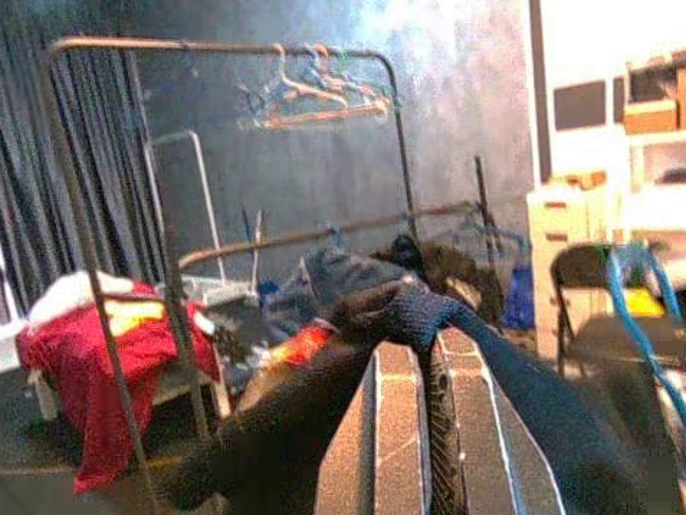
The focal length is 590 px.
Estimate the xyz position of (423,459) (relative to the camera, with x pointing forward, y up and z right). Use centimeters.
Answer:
(7.2, -2.6, 1.0)

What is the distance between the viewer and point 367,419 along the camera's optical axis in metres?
0.08

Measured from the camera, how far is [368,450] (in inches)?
2.94

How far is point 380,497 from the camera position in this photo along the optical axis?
2.69 inches

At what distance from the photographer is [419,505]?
6.7 cm

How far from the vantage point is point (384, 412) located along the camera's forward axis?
0.08 metres

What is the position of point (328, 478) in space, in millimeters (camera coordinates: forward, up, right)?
(73, -28, -2)

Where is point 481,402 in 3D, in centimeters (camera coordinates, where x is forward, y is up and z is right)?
(8.2, -2.1, 2.0)

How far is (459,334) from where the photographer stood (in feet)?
0.34

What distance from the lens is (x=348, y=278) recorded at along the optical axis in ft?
3.77

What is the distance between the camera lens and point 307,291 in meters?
1.14

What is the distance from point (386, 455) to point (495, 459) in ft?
0.05

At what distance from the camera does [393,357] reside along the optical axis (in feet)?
0.31
